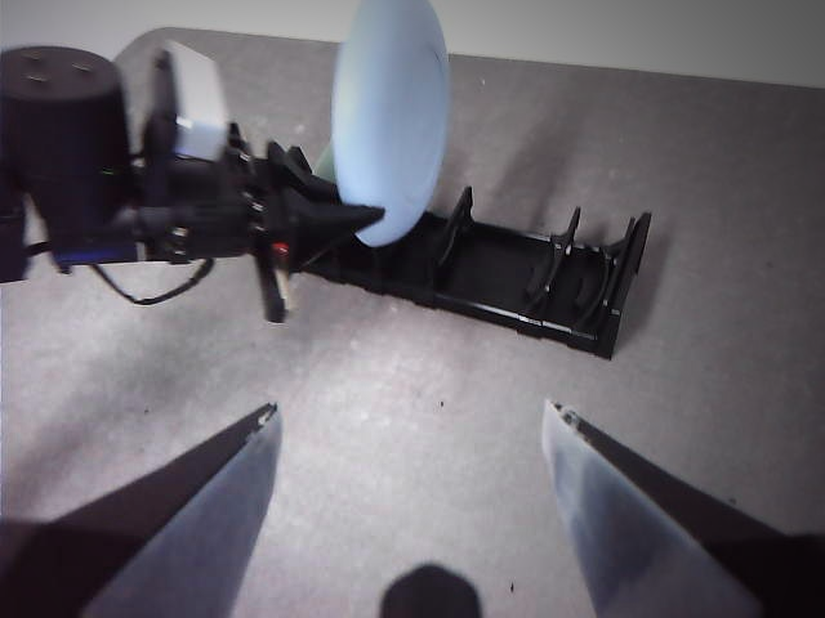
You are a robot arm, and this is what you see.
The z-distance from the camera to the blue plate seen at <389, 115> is 44.0 centimetres.
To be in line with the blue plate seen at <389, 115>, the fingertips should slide 2.4 centimetres left.
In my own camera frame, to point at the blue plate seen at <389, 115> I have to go up.
